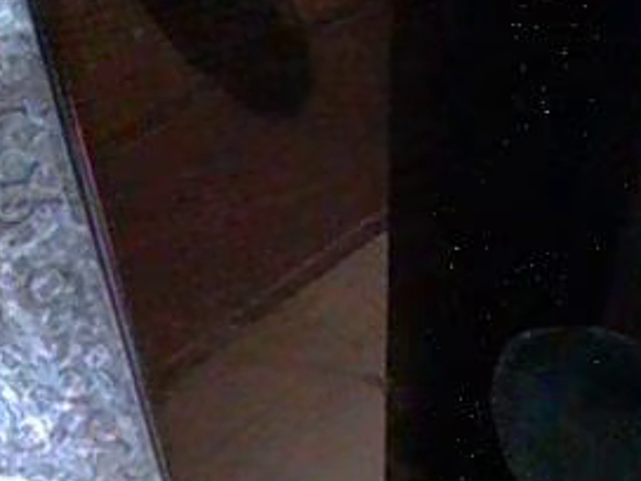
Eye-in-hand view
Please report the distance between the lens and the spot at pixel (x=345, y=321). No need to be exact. From the viewpoint of this photo, the spot at pixel (x=345, y=321) is 12 centimetres away.
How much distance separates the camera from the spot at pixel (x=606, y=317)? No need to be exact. From the viewpoint of this photo, the spot at pixel (x=606, y=317) is 13 centimetres away.
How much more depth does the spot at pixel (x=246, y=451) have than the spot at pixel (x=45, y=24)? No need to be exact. From the viewpoint, the spot at pixel (x=246, y=451) is farther than the spot at pixel (x=45, y=24) by approximately 4 centimetres.
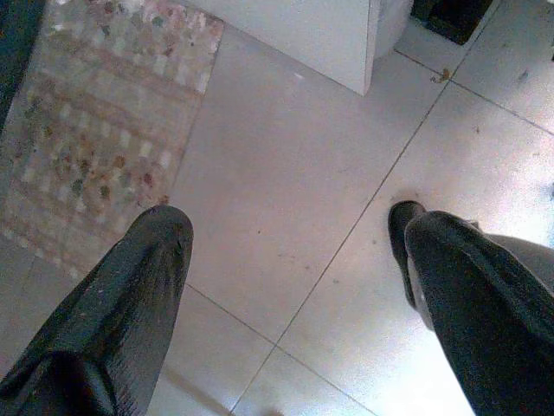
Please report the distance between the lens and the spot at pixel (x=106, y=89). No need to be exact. From the viewpoint of this photo, the spot at pixel (x=106, y=89) is 72 centimetres away.
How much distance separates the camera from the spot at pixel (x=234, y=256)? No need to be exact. From the viewpoint of this photo, the spot at pixel (x=234, y=256) is 69 centimetres away.
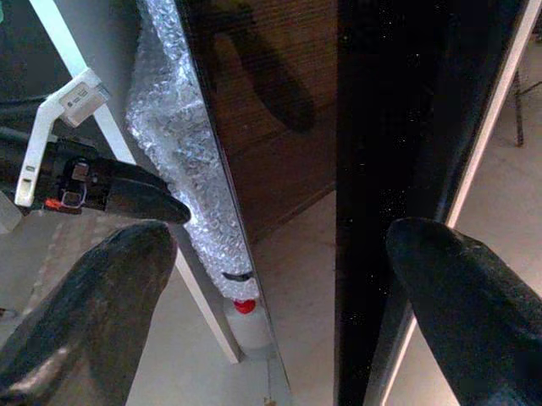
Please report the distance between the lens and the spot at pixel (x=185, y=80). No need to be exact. From the viewpoint of this photo, the spot at pixel (x=185, y=80) is 28 centimetres away.
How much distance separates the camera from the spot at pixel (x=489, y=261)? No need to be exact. From the viewpoint of this photo, the spot at pixel (x=489, y=261) is 7 centimetres away.
